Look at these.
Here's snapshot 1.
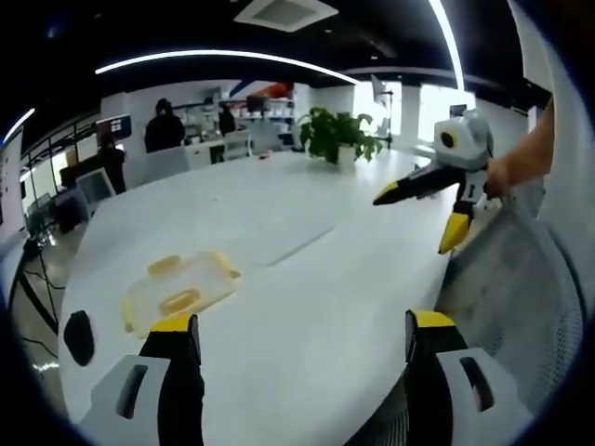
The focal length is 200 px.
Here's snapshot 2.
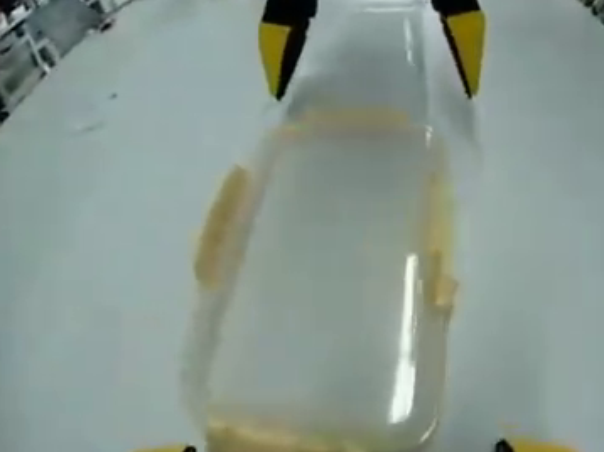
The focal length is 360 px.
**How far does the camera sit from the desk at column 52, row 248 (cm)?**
23.8

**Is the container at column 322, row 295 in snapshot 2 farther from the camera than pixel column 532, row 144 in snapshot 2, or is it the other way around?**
pixel column 532, row 144 in snapshot 2

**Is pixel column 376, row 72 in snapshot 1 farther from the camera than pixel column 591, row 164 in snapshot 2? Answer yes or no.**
Yes.

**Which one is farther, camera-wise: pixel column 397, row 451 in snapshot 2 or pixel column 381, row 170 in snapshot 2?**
pixel column 381, row 170 in snapshot 2

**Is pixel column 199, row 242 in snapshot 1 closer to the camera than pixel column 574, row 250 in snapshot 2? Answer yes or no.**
No.

